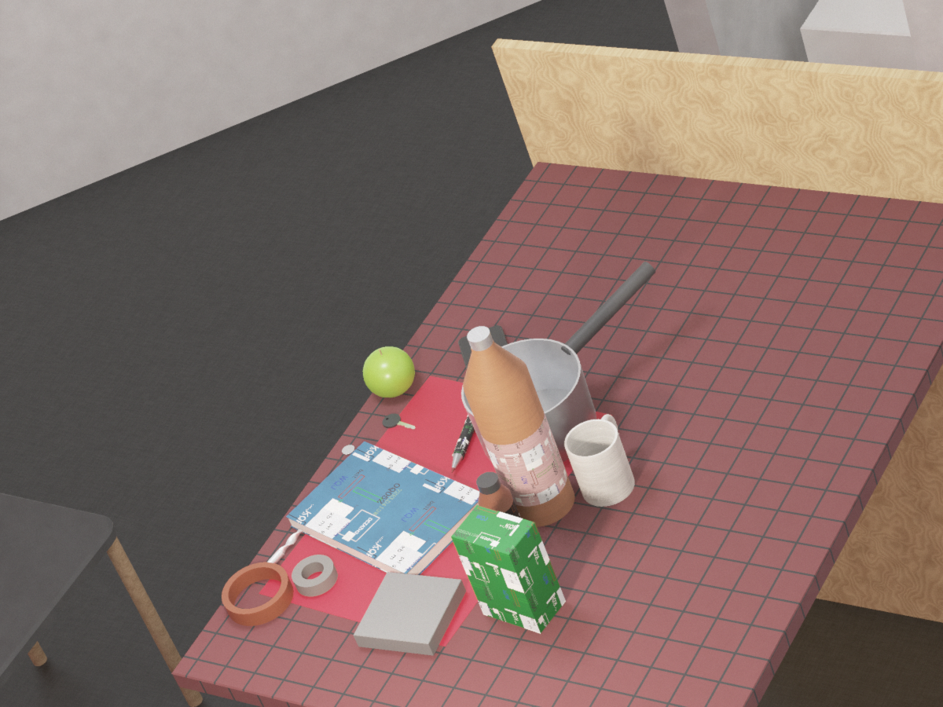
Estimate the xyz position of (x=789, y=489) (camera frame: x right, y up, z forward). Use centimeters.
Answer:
(41.5, -17.7, 352.5)

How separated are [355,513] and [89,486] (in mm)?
1884

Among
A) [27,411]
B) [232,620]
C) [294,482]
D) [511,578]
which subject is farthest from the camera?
[27,411]

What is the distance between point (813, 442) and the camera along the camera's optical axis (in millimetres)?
3577

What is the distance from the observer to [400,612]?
11.576 ft

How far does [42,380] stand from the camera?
19.032 feet

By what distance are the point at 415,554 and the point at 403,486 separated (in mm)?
139

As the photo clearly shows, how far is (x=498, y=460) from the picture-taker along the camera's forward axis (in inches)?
139.50

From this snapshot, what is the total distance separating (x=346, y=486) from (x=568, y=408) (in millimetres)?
340

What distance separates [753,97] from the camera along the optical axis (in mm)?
3902

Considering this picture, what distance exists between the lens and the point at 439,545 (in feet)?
11.882

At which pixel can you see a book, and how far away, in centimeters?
(385, 511), 369.0 centimeters

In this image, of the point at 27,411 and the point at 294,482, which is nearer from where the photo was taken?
the point at 294,482

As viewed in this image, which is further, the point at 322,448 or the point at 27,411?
the point at 27,411

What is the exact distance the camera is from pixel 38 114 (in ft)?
20.281

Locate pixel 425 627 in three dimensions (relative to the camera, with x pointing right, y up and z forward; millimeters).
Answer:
(-60, -355, 3494)

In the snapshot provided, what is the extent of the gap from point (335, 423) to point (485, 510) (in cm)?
198.9

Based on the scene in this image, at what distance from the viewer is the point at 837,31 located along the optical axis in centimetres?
537.5
